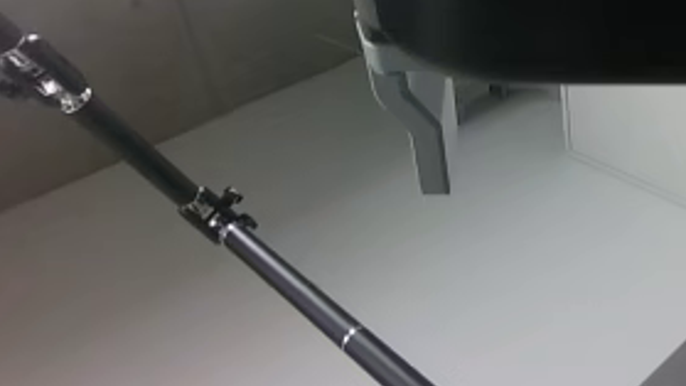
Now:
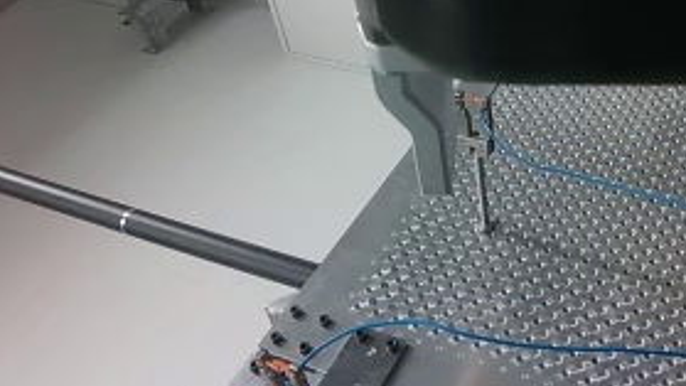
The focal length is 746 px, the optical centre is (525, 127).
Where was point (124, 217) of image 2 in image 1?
[349, 334]
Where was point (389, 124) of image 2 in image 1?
[657, 251]
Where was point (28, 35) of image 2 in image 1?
[351, 92]
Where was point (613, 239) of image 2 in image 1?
out of view
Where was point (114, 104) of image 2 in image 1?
[402, 171]
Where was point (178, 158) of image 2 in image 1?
[443, 238]
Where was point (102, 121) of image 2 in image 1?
[388, 185]
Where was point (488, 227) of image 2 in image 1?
out of view
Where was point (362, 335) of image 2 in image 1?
out of view
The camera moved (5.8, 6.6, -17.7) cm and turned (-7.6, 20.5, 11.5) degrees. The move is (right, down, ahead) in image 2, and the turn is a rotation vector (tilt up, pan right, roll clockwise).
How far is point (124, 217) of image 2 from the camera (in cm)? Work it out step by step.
In image 1: (349, 334)
Lens distortion: small
Corrected for the turn = (349, 334) rotated by (7.6, -20.5, -11.5) degrees = (84, 317)
Shift in y = 317 − 217 = 100 px
Pixels from centre = 317 − 127 = 190 px
Depth = (focal length × move down − pixels from centre × move ahead) / shift = (746 × 6.6 − 190 × (-17.7)) / 100 = (4923.6 − (-3363)) / 100 = 8286.6 / 100 = 82.9 cm
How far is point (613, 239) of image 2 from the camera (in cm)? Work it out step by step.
In image 1: out of view, so can't triangulate
Depth ≈ 73.6 cm
